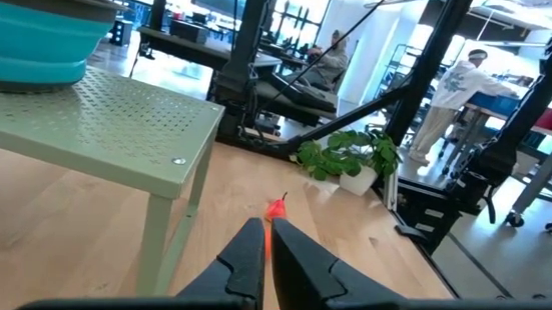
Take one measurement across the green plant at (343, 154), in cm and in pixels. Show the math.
Actual size ≈ 21.7 cm
Endpoints: (290, 158), (395, 151)
Apparent size = √((395 - 290)² + (158 - 151)²) = 105 px
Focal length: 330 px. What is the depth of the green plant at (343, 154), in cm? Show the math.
Depth = focal length × actual size / apparent size = 330 × 21.7 / 105 = 68.2 cm
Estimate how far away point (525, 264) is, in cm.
278.5
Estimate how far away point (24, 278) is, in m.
0.282
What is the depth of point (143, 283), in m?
0.223
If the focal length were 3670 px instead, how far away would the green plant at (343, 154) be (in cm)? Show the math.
Depth = focal length × actual size / apparent size = 3670 × 21.7 / 105 = 758.5 cm
